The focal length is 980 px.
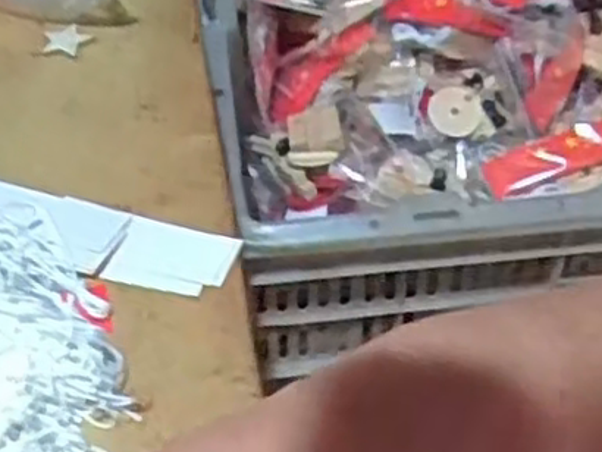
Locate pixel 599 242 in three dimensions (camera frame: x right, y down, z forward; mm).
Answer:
(172, 10, 571)

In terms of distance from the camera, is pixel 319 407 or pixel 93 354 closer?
pixel 319 407

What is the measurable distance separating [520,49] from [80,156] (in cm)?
29.2

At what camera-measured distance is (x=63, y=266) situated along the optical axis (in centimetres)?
41.1

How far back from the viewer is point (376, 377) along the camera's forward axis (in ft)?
0.714

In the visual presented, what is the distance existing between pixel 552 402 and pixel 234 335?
0.166 metres

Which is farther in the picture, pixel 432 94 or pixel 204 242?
pixel 432 94

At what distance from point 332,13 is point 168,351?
30.4 cm

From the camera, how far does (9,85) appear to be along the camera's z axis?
495 millimetres

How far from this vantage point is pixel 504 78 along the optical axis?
0.617 m

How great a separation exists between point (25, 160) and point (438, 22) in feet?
0.958

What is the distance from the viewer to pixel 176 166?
18.01 inches

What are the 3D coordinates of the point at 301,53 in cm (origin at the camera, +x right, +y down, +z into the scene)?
(0.0, -11.3, 63.5)

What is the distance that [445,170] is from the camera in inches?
24.09

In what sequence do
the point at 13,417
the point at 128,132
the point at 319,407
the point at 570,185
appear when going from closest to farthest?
the point at 319,407
the point at 13,417
the point at 128,132
the point at 570,185

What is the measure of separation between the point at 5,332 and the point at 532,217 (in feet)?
1.006

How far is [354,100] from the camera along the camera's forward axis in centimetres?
63.1

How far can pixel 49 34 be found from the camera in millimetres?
521

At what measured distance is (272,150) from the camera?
2.054ft

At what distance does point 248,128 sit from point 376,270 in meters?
0.130

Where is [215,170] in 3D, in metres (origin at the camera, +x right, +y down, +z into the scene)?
(-0.040, -0.026, 0.454)

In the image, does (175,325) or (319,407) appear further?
(175,325)

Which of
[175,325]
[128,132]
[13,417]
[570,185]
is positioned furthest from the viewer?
[570,185]
